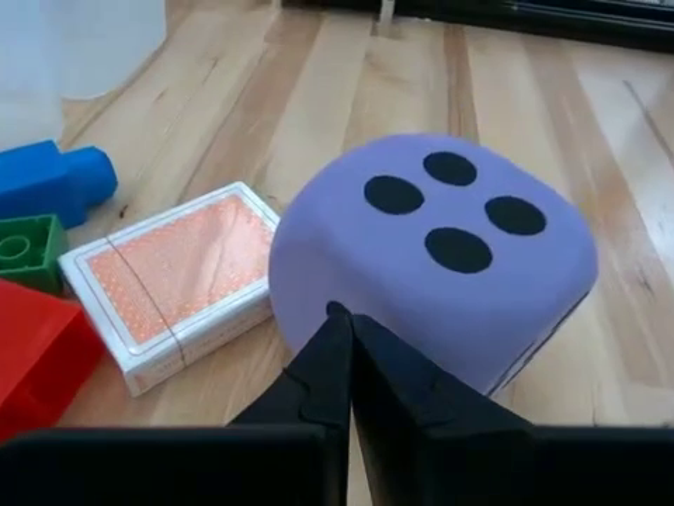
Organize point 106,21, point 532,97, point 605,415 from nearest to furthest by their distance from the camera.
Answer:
1. point 605,415
2. point 106,21
3. point 532,97

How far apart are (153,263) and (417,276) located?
0.119 m

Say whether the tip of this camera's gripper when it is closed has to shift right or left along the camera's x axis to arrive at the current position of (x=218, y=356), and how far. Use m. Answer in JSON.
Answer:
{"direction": "left", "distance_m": 0.052}

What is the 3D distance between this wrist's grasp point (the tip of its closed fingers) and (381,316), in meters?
0.010

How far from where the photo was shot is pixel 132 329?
16.2 cm

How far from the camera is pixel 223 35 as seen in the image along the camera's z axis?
382 millimetres

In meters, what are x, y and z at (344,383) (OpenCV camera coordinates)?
(0.001, 0.020, 0.071)

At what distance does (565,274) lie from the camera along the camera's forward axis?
0.120 metres

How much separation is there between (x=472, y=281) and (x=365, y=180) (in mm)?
45

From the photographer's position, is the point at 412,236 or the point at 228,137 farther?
the point at 228,137

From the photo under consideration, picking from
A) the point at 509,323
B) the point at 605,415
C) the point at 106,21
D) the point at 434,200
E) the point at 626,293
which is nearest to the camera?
the point at 509,323

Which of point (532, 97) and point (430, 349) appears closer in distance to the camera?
point (430, 349)

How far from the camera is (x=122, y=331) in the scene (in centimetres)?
16.1

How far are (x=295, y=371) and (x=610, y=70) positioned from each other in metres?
0.447

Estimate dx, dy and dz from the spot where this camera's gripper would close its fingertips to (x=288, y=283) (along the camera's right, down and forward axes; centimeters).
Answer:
(-1.9, -1.1, 2.7)

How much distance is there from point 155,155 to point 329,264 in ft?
0.608

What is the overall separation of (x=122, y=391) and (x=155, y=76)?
247 mm

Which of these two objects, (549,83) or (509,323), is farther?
(549,83)

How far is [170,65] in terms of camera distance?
0.339m

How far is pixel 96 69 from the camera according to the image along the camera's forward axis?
0.287 meters

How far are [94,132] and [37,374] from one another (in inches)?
7.18

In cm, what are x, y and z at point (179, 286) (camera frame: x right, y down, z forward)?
(-6.3, 1.3, 17.8)

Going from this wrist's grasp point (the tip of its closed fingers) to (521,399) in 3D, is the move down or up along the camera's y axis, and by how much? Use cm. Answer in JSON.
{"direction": "down", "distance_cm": 3.8}

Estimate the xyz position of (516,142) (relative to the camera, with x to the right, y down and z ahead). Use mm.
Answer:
(119, -74, 311)

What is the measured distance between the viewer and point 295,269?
0.437 feet

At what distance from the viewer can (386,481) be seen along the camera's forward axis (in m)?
0.074

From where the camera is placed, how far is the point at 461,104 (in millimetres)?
338
